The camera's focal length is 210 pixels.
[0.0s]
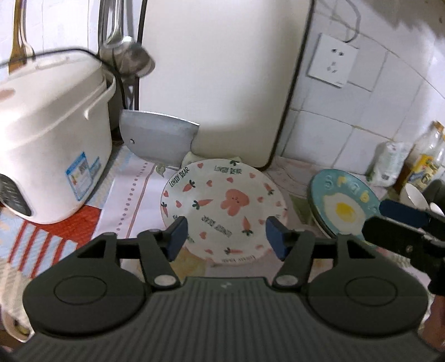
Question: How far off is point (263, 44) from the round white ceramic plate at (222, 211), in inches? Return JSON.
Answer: {"value_in": 11.2}

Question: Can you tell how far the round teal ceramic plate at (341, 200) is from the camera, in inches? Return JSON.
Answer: {"value_in": 15.1}

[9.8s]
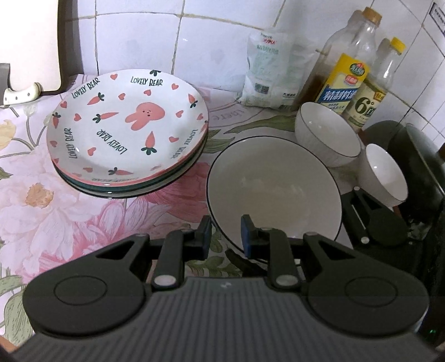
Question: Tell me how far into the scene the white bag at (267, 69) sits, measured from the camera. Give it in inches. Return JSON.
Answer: {"value_in": 11.8}

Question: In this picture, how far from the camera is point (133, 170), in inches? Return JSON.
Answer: {"value_in": 8.0}

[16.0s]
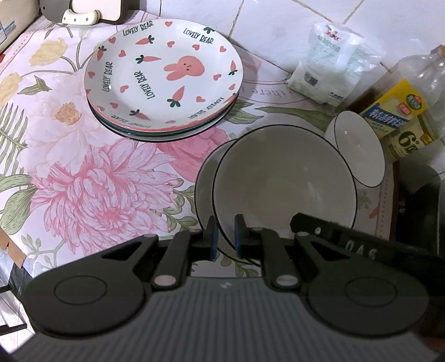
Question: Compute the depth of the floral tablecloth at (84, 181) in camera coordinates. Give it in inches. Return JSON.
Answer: {"value_in": 8.1}

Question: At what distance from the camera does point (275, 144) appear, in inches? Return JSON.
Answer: {"value_in": 7.1}

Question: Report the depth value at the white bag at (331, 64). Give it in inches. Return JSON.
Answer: {"value_in": 10.0}

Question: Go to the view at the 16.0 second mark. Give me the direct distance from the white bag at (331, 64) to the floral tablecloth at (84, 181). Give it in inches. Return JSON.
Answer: {"value_in": 14.7}

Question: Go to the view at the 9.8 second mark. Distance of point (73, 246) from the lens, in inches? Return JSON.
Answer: {"value_in": 6.3}

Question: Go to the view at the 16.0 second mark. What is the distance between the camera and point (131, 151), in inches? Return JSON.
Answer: {"value_in": 9.0}

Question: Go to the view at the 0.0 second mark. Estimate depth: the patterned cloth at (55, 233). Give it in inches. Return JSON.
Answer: {"value_in": 9.5}

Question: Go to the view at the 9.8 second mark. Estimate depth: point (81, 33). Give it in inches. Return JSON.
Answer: {"value_in": 9.4}

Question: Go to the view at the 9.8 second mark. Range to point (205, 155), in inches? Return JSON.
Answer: {"value_in": 10.6}

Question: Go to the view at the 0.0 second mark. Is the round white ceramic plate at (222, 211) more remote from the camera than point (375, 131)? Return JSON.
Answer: {"value": false}

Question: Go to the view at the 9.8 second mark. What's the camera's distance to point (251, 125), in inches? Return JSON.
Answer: {"value_in": 12.8}

